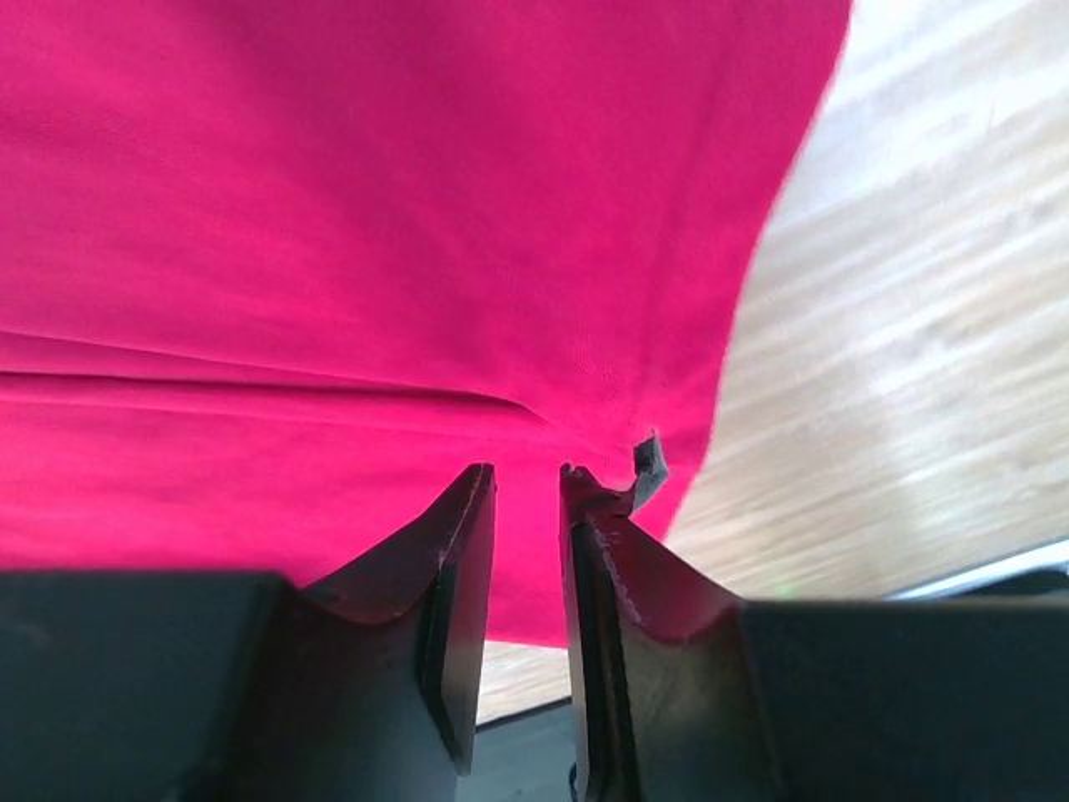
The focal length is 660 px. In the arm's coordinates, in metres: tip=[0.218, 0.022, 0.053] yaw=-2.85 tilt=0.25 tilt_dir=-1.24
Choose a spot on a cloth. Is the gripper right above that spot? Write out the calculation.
Cloth: pixel (339, 251)
Where the gripper would land: (529, 380)
Gap right in the picture ~ -0.047 m
Gap up in the picture ~ 0.037 m
Picture right, in the arm's axes = (cos(yaw), sin(yaw)) = (cos(-2.85), sin(-2.85)) = (-0.958, -0.287)
Picture up, in the arm's axes = (-sin(yaw), cos(yaw)) = (0.287, -0.958)
Move = gap right * picture right + gap up * picture up = -0.047 * (-0.958, -0.287) + 0.037 * (0.287, -0.958) = (0.056, -0.022) m
Target = tip + move = (0.218, 0.022) + (0.056, -0.022) = (0.274, 0.000) m
Length of the move = sqrt(0.056**2 + (-0.022)**2) = 0.060 m
Lined up (within 0.02 m)? 0.060 >= 0.02, so no
